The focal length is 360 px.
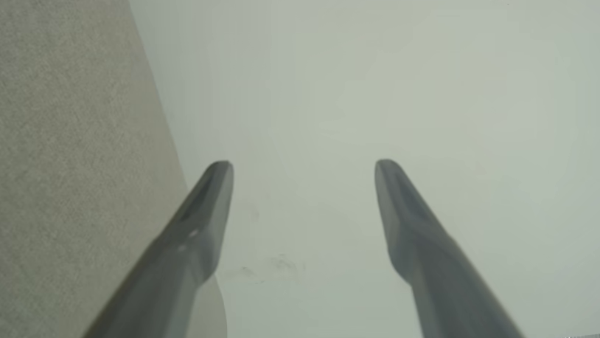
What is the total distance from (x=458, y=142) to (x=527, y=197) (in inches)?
10.34

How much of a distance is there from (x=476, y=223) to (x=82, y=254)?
0.849m

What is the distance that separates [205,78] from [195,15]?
0.349 ft

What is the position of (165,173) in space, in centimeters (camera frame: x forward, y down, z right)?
(41.5, 0.5, -15.2)

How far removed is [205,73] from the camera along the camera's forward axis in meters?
0.608

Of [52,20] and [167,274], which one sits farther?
[52,20]

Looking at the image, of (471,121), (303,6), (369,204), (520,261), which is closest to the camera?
(303,6)

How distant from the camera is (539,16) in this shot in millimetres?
562

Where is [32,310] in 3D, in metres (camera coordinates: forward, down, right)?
(0.210, 0.080, -0.151)

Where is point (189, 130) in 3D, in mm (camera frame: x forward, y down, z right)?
(679, -71, -205)

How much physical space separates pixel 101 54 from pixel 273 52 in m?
0.334

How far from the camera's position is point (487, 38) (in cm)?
58.4

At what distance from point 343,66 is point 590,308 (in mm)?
1095

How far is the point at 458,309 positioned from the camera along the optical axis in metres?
0.064

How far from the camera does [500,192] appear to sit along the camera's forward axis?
809 mm

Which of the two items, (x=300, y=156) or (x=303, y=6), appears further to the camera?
(x=300, y=156)

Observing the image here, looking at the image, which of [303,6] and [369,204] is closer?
[303,6]

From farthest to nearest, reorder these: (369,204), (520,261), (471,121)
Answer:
(520,261)
(369,204)
(471,121)

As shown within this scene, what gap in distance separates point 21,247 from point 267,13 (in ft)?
1.506

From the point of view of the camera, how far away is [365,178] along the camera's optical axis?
0.770 meters

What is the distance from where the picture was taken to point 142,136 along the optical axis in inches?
14.23

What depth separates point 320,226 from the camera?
2.814ft

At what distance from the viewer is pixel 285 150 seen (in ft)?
2.350
